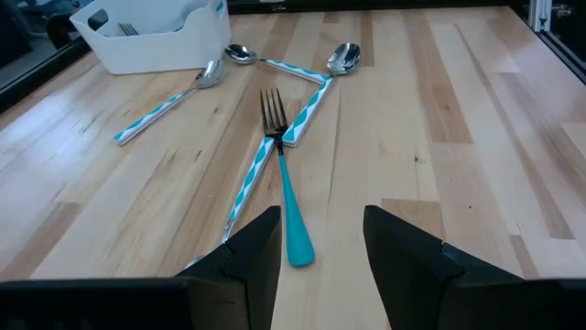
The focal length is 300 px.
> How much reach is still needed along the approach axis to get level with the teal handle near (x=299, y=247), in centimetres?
Looks like 8.9 centimetres.
